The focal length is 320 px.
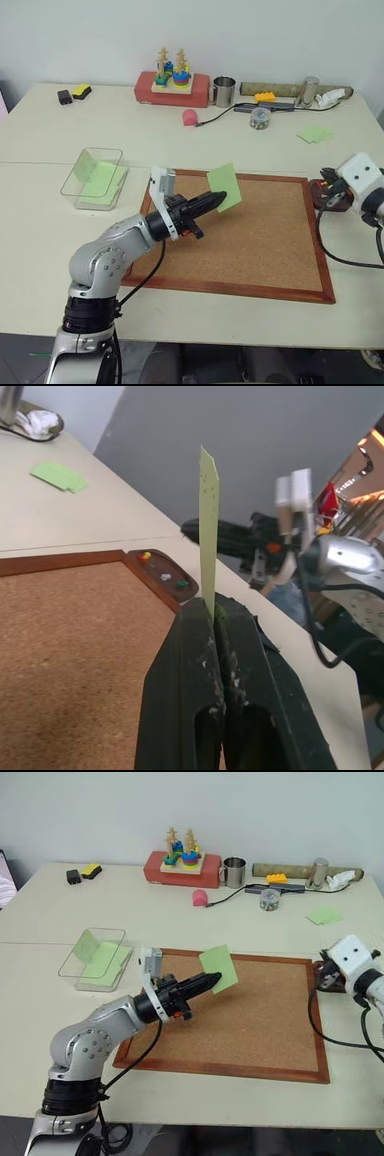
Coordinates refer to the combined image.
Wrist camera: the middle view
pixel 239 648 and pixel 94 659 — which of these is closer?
pixel 239 648

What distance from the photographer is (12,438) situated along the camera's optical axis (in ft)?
1.69

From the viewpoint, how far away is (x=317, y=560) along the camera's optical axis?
1.089ft

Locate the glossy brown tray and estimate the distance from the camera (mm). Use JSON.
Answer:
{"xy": [161, 576], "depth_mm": 378}

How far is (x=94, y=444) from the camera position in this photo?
829 mm

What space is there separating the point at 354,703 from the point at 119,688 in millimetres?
352

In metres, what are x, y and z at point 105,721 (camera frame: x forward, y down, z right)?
(0.183, 0.086, -0.052)

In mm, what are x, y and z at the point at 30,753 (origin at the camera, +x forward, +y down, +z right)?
(147, 86, -78)

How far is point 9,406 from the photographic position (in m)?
0.53

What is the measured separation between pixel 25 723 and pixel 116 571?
19.4cm

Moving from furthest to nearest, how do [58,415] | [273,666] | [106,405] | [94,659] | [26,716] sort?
[106,405] > [58,415] > [94,659] > [26,716] > [273,666]

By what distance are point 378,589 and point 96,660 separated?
0.26 metres

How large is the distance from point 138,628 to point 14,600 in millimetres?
101

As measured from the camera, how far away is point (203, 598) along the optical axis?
0.09 metres

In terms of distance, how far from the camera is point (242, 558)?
329 millimetres

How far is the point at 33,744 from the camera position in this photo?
15.1 centimetres

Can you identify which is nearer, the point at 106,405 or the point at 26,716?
the point at 26,716

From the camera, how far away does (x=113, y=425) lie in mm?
825
